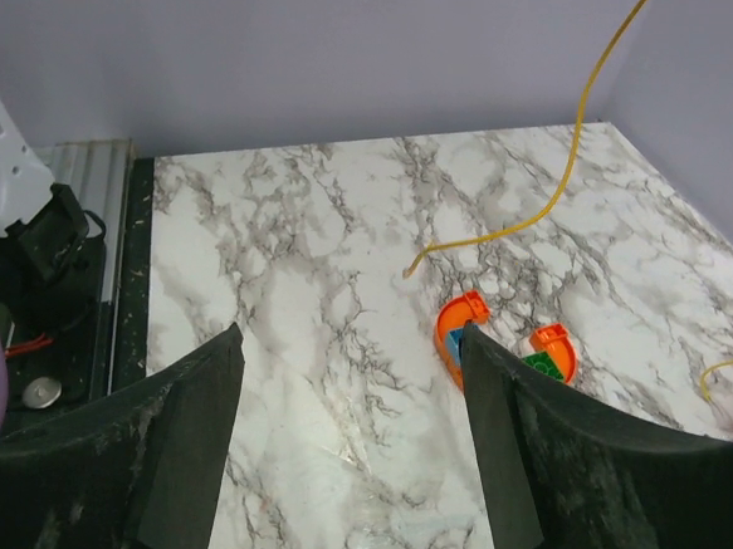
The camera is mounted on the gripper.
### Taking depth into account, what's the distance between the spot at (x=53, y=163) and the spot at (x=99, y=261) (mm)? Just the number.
201

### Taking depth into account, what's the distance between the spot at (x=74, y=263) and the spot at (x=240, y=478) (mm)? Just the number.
240

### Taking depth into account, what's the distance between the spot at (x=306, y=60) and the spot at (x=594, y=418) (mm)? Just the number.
652

